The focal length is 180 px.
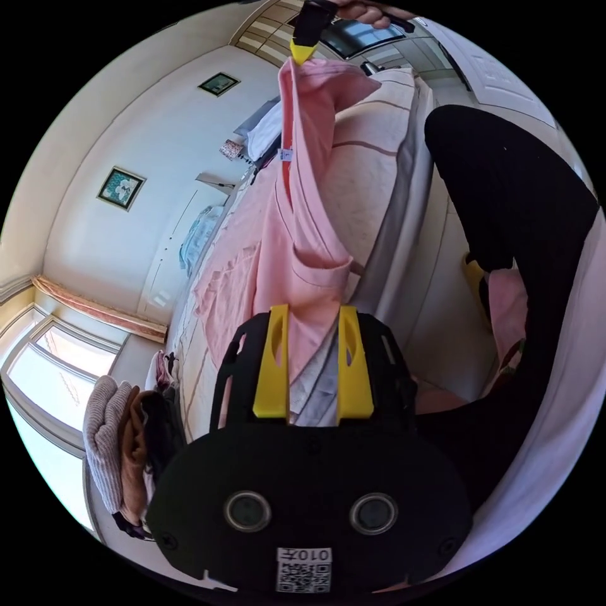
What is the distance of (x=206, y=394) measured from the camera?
10.47 inches

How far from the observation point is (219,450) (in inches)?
1.67

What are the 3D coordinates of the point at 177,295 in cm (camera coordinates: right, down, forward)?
(-179.0, -19.4, 209.1)

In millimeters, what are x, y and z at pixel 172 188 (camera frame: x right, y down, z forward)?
(-1798, -1638, 1644)

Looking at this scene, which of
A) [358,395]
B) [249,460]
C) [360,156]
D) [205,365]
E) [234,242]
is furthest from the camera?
[234,242]

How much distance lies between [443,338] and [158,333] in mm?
2795

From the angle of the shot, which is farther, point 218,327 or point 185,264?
point 185,264

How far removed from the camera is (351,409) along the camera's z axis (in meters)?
0.06

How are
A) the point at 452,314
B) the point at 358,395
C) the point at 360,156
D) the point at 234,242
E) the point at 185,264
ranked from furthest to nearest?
1. the point at 185,264
2. the point at 452,314
3. the point at 234,242
4. the point at 360,156
5. the point at 358,395

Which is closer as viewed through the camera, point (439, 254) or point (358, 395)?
point (358, 395)

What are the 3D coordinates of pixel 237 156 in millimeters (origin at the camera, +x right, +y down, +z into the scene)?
(-970, -2183, 1858)

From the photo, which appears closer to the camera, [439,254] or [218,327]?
[218,327]

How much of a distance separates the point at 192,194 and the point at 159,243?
2.627 feet

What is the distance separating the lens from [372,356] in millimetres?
81

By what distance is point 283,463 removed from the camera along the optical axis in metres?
0.04

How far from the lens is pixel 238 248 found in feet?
1.14

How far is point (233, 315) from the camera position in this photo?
0.816 feet

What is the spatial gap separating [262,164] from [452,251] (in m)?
0.97

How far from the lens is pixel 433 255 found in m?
0.68

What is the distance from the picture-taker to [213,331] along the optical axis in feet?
0.92

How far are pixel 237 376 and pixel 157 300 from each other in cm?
276.7

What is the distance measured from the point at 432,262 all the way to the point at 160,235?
2.85m

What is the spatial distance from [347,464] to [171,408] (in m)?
0.57
